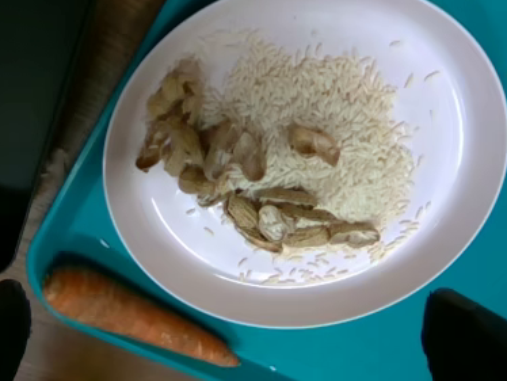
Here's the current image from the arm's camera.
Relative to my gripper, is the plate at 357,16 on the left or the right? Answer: right
